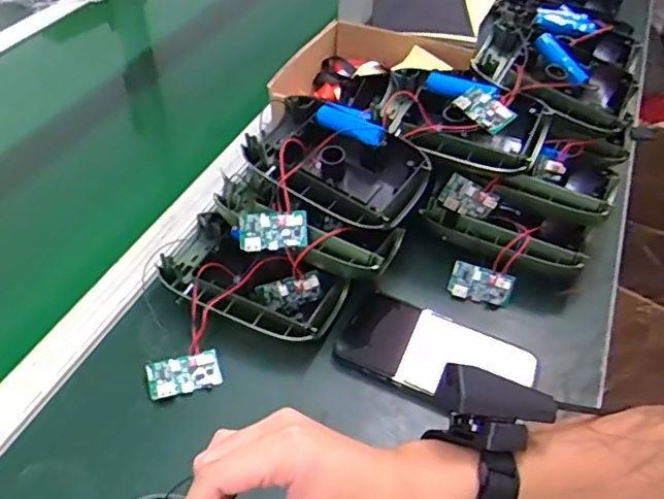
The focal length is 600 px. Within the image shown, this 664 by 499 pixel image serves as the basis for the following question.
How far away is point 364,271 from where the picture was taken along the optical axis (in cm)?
48.6

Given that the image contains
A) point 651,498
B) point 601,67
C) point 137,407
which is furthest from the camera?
point 601,67

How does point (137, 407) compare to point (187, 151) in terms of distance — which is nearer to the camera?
point (137, 407)

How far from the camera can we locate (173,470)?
43.7cm

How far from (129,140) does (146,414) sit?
84.7cm

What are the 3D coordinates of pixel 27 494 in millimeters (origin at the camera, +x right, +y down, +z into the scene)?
(-212, 170, 414)

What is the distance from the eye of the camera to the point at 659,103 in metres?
1.336

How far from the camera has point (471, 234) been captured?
55.2 cm

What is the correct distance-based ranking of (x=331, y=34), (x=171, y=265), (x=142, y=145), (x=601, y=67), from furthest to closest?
(x=142, y=145) → (x=331, y=34) → (x=601, y=67) → (x=171, y=265)

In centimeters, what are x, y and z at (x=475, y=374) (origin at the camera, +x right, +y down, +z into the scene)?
(8.6, 7.5, 35.4)

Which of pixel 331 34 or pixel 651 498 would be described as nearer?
pixel 651 498

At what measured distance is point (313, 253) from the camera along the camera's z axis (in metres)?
0.487

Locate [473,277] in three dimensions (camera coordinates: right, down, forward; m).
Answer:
(0.130, 0.026, 0.545)

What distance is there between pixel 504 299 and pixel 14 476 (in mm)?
415

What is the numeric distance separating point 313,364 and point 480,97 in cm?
28.3

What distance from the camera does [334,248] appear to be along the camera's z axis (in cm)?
49.2

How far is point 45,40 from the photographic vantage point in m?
0.989

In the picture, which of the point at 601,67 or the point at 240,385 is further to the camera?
the point at 601,67

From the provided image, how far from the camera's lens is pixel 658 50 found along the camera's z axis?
4.190ft

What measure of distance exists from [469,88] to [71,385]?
429 mm

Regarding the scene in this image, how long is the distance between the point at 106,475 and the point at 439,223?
35.1cm

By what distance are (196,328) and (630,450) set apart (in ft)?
1.091

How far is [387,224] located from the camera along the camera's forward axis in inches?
18.96
